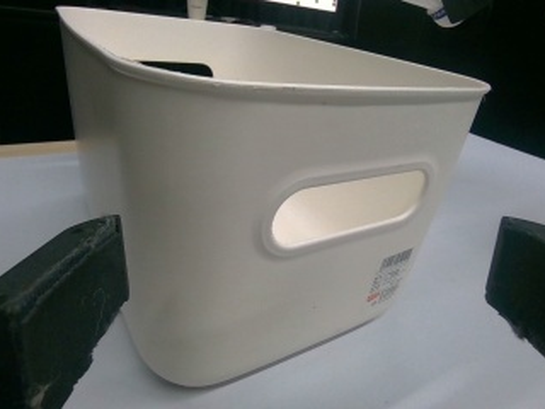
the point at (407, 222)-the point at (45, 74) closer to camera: the point at (407, 222)
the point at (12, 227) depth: 29 cm
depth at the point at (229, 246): 14 cm
